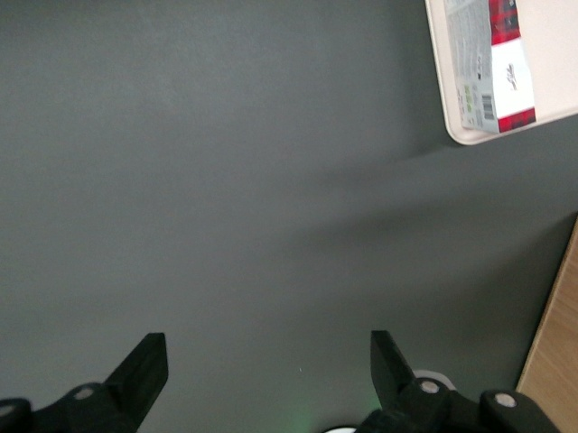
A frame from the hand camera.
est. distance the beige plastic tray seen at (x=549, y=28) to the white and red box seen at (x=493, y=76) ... 134 mm
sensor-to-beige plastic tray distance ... 401 mm
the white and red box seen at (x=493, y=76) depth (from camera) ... 347 mm
